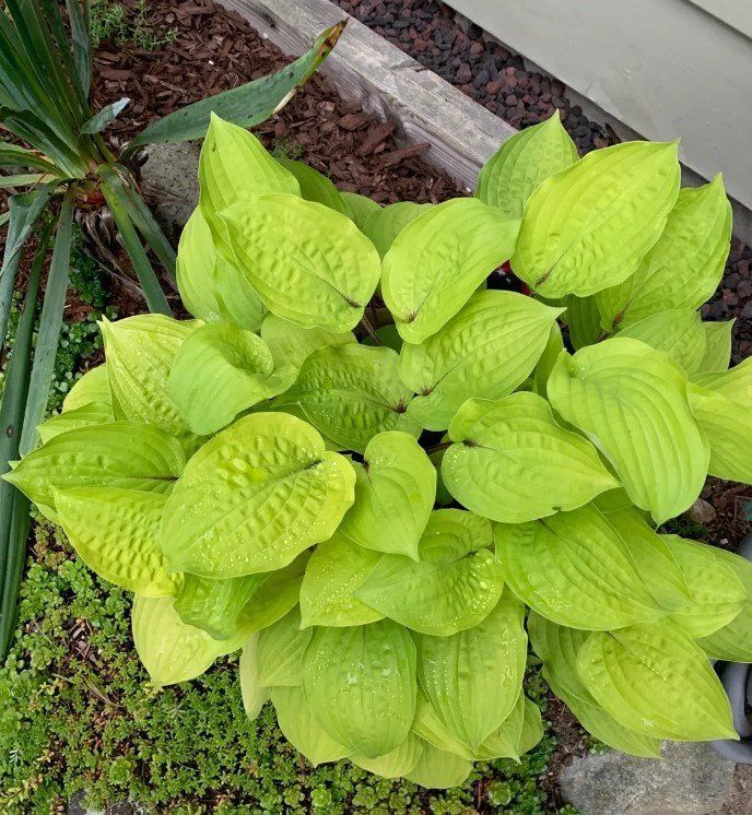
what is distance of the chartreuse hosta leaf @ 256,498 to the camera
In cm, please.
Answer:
About 105.4 centimeters.
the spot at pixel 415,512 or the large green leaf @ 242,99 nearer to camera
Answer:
The spot at pixel 415,512.
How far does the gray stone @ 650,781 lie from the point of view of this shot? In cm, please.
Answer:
About 146.3 centimeters.
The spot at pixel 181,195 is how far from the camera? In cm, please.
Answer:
About 162.6 centimeters.
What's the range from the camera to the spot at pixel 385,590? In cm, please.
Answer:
About 106.0 centimeters.
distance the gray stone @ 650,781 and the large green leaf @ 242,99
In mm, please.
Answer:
About 1037 millimeters.
